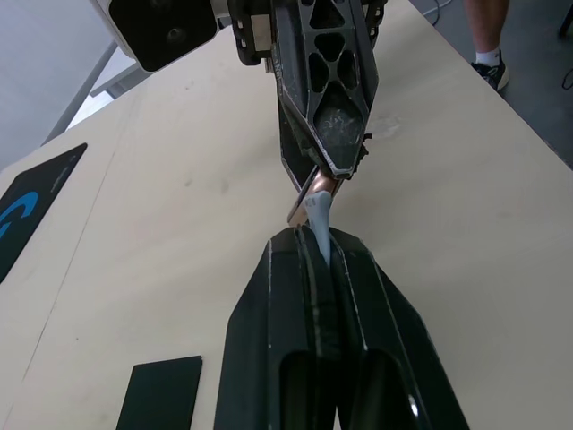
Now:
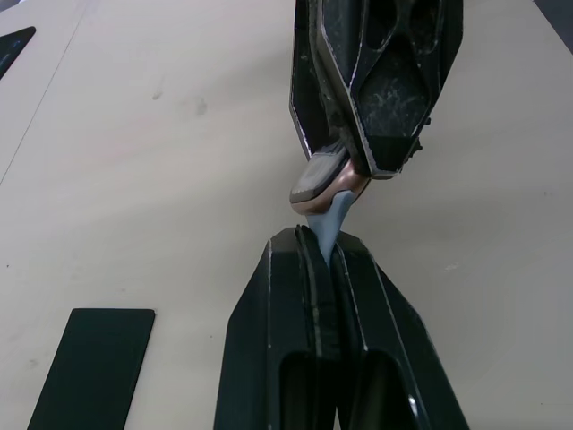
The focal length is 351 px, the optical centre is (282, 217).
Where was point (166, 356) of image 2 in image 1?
[213, 393]
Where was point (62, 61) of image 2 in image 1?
[108, 167]
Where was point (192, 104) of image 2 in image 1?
[217, 185]
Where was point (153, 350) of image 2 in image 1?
[203, 390]
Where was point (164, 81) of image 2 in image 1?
[192, 171]
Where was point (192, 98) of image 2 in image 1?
[216, 180]
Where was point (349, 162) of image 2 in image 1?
moved
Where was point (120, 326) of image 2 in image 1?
[174, 374]
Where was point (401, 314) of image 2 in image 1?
on the gripper
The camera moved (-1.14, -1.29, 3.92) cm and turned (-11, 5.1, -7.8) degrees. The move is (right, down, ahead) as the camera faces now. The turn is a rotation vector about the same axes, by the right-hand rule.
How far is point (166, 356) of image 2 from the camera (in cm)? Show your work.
Same point in image 1: (213, 393)
Lens distortion: small
With the camera's turn undone = (213, 393) rotated by (11, -5.1, 7.8) degrees = (168, 306)
Parallax in y = 306 - 356 = -50 px
Pixels from centre = 306 - 217 = 89 px
Depth = (focal length * move down - pixels from centre * move ahead) / parallax = (351 * (-1.29) - 89 * 3.92) / (-50) = (-452.79 - 348.88) / (-50) = -801.67 / (-50) = 16.0 cm
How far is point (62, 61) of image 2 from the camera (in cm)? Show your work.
Same point in image 1: (108, 167)
Lens distortion: small
With the camera's turn undone = (108, 167) rotated by (11, -5.1, 7.8) degrees = (70, 62)
Parallax in x = 70 - 62 = 8 px, too small to triangulate
Depth by eye ≈ 41.2 cm
